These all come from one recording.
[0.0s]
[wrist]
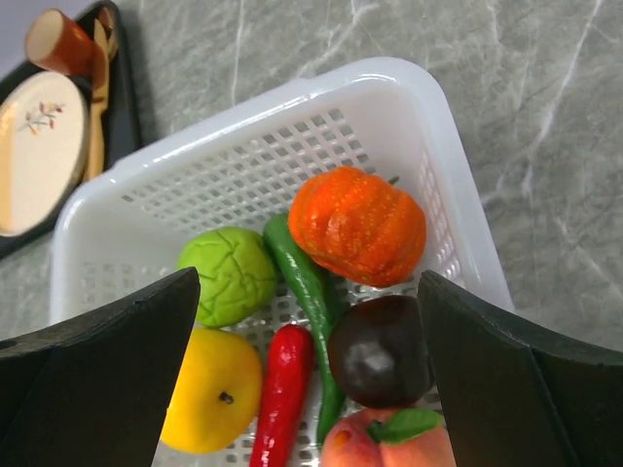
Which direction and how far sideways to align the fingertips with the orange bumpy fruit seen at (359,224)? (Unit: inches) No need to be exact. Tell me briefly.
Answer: Something like 1 inch right.
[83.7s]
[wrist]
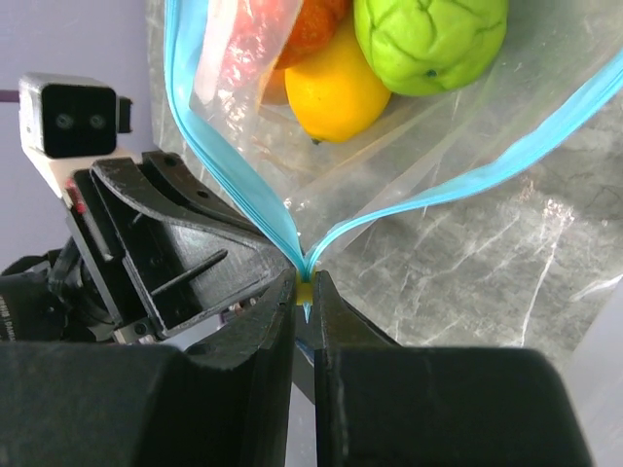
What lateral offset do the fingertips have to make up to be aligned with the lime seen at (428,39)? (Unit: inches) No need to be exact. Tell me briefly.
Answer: Something like 2 inches right.
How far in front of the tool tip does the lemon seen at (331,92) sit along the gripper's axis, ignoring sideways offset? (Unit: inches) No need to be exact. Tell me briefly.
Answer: About 4 inches along the axis.
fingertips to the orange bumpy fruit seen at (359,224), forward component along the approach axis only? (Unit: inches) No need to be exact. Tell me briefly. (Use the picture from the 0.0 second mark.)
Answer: Roughly 2 inches.
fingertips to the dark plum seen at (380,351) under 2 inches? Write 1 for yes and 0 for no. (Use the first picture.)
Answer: 0
